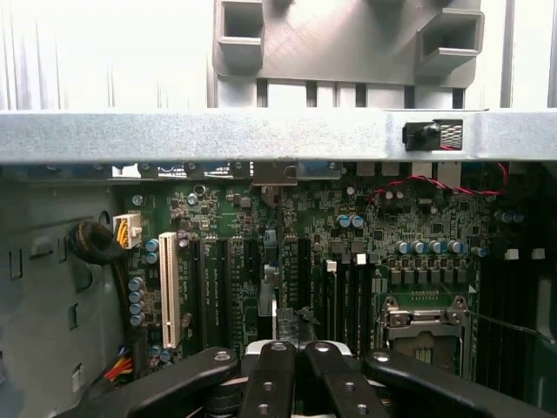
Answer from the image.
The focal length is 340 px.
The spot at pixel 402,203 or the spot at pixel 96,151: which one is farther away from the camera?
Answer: the spot at pixel 402,203
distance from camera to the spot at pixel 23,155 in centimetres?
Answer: approx. 10.7 centimetres
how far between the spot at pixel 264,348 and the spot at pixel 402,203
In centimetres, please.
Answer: approx. 18.9 centimetres
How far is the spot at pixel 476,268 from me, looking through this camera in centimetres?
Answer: approx. 26.7 centimetres
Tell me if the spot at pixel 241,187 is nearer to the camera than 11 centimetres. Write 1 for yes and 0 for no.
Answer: 0
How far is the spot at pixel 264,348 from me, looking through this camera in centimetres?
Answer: approx. 10.9 centimetres
